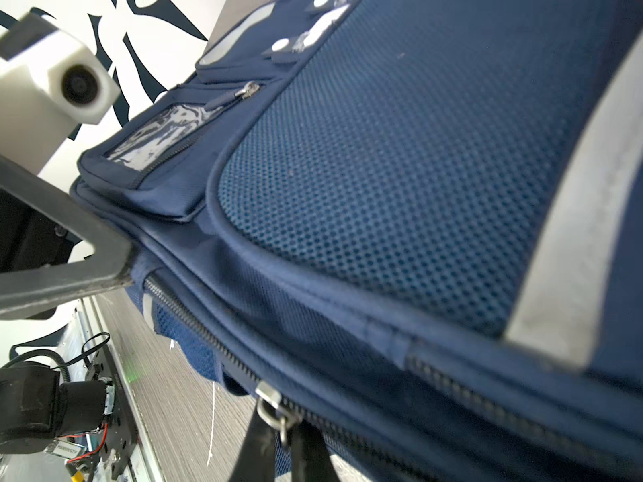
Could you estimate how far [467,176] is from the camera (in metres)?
0.062

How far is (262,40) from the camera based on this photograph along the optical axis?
0.243 m

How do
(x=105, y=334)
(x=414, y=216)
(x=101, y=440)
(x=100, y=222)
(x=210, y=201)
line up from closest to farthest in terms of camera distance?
(x=414, y=216)
(x=210, y=201)
(x=100, y=222)
(x=101, y=440)
(x=105, y=334)

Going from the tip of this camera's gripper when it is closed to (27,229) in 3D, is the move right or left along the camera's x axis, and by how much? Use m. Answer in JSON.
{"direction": "left", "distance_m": 0.122}

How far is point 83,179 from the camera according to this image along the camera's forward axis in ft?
0.492

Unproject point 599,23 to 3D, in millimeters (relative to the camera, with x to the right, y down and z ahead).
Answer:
(63, -47, 71)

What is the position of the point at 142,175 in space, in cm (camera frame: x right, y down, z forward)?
(-9.5, -3.3, 13.3)

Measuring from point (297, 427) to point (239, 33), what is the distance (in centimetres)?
31.9

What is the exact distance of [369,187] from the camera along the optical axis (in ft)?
0.221

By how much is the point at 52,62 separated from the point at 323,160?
5.85 inches

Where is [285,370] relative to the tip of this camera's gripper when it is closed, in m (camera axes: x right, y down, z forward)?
(0.003, -0.016, -0.018)

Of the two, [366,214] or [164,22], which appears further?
[164,22]

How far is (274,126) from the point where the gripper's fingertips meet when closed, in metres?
0.089

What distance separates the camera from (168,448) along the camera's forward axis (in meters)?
0.302

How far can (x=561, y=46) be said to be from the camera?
0.071 m

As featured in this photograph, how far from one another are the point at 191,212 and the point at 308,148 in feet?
0.217

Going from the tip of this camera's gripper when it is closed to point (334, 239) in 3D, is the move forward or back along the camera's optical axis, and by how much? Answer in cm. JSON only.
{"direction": "back", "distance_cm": 3.0}

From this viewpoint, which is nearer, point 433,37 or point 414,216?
point 414,216

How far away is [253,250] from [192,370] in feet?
1.044

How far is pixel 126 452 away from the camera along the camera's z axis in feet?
1.066

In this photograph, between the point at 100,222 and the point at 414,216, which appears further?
the point at 100,222

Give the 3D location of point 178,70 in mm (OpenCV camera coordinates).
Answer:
(-316, -353, 560)

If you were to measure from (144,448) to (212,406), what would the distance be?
0.457 ft

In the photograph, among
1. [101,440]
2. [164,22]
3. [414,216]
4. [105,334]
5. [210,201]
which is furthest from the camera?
[164,22]

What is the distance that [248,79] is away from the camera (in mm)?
212

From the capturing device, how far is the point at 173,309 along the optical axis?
0.312ft
